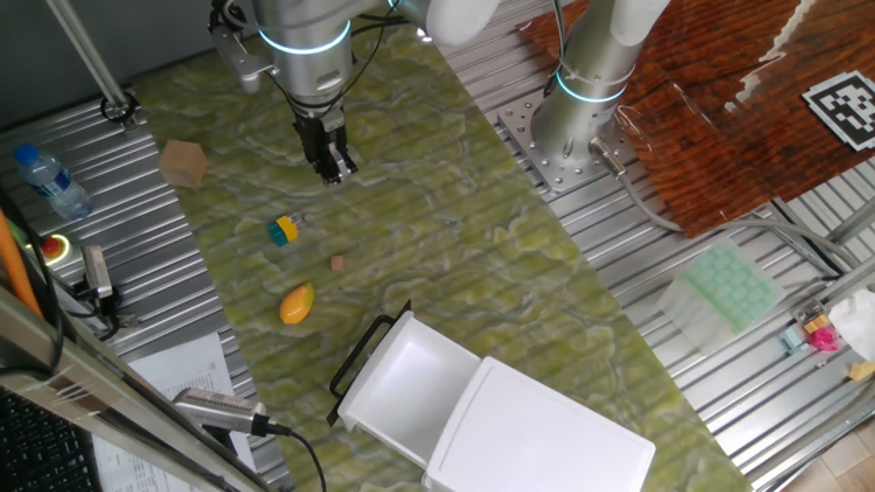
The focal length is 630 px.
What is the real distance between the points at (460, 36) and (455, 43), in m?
0.01
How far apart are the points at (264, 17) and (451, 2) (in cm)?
19.3
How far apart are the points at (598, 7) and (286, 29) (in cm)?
50.3
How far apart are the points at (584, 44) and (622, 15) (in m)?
0.10
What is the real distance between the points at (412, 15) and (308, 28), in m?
0.11
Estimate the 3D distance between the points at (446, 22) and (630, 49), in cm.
47.6
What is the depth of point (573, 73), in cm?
105.4
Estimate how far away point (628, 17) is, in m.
0.90
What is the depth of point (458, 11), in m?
0.62
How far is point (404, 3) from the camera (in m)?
0.64
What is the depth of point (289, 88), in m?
0.73
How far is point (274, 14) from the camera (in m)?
0.63
